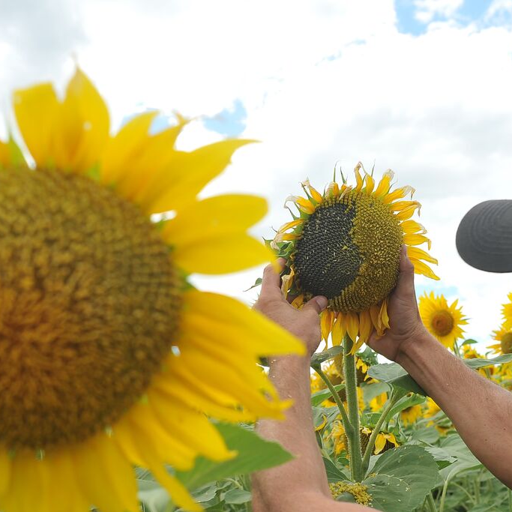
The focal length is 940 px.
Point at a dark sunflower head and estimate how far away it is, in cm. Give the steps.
Location: (351, 251)
Opposite edges: (326, 336), (370, 175)
Size in the image = sqrt((370 - 326)**2 + (336 - 175)**2) = 167 px
True size ~ 17.2 cm
Depth = focal length * true size / size in the image = 940 * 17.2 / 167 = 96.8 cm
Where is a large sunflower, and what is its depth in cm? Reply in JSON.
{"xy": [41, 309], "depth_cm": 49.3}
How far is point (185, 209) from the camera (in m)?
0.521
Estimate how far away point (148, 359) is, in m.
0.514
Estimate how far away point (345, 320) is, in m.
1.015
